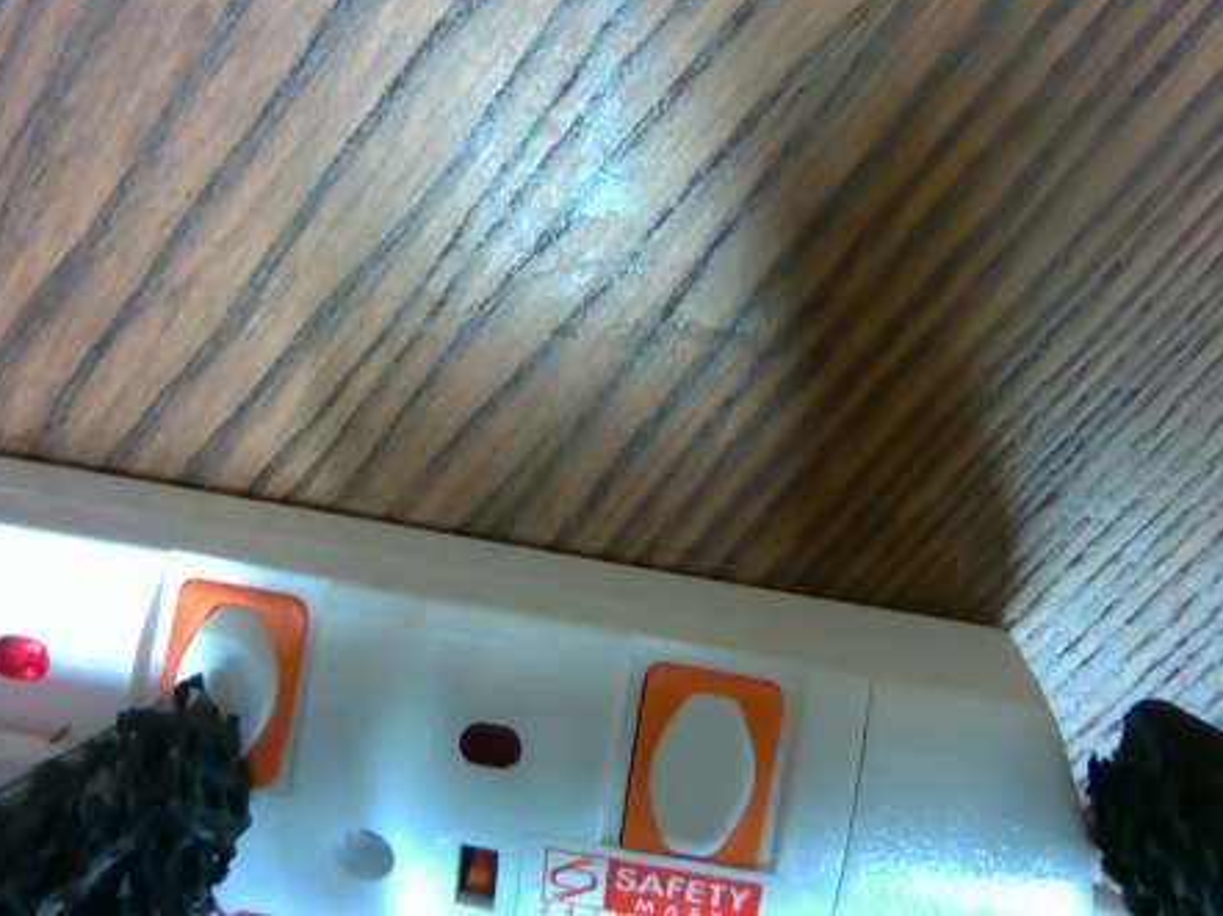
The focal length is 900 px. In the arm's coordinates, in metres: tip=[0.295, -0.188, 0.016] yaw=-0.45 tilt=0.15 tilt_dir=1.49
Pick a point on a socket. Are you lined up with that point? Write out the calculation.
Socket: pixel (914, 726)
Going straight down, the gripper lands at: (682, 731)
Error right in the picture: about 0.026 m
Error up in the picture: about -0.001 m
Picture right, in the arm's axes = (cos(yaw), sin(yaw)) = (cos(-0.45), sin(-0.45)) = (0.900, -0.435)
Picture up, in the arm's axes = (-sin(yaw), cos(yaw)) = (0.435, 0.900)
Move = error right * picture right + error up * picture up = 0.026 * (0.900, -0.435) + (-0.001) * (0.435, 0.900) = (0.023, -0.012) m
Goal = tip + move = (0.295, -0.188) + (0.023, -0.012) = (0.318, -0.200) m
Length of the move = sqrt(0.023^2 + (-0.012)^2) = 0.026 m
Lined up (within 0.02 m)? 0.026 >= 0.02, so no
